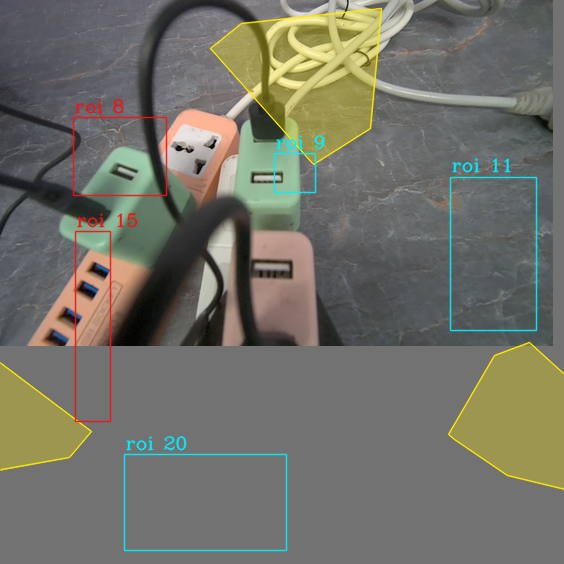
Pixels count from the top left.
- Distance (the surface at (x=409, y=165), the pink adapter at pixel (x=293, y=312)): 15 centimetres.
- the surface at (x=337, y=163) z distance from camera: 18 centimetres.
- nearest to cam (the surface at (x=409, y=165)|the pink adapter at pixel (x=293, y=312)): The pink adapter at pixel (x=293, y=312).
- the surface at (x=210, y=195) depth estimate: 14 centimetres.
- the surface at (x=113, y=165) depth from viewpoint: 9 centimetres.
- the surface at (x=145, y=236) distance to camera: 9 centimetres.
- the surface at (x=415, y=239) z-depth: 15 centimetres.
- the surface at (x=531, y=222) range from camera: 15 centimetres.
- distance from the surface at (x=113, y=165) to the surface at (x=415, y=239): 17 centimetres.
